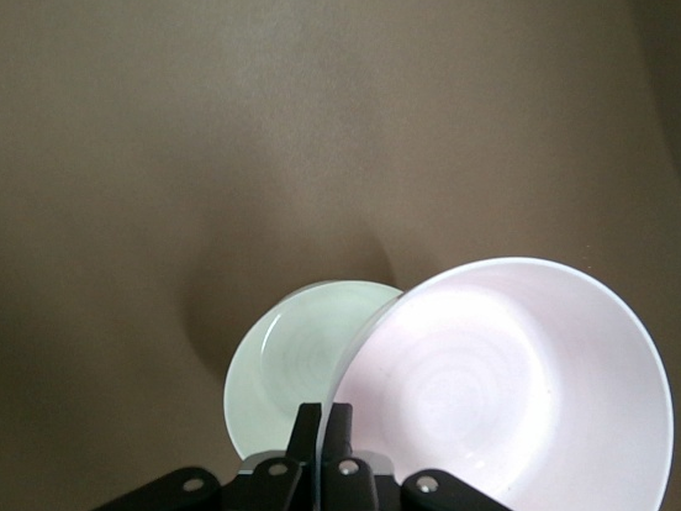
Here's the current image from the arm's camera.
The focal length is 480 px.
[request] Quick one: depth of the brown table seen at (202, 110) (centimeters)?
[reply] about 24.2 cm
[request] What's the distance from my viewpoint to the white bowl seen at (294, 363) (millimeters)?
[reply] about 248 mm
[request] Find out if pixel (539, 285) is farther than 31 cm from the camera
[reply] no
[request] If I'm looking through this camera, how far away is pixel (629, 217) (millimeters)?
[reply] about 294 mm
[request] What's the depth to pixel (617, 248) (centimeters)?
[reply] about 29.8 cm
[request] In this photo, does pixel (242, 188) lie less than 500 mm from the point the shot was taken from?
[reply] yes
